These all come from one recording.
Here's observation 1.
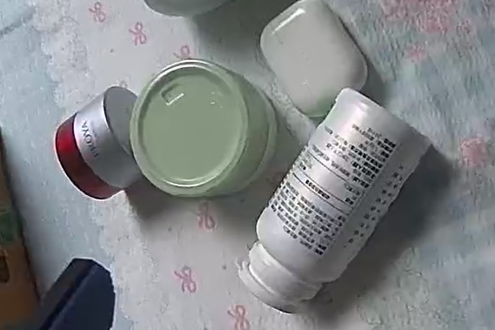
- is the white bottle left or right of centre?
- Right
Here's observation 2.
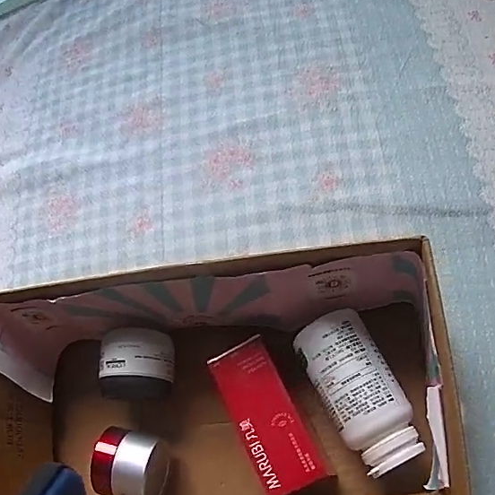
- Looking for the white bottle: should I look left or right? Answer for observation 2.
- Right
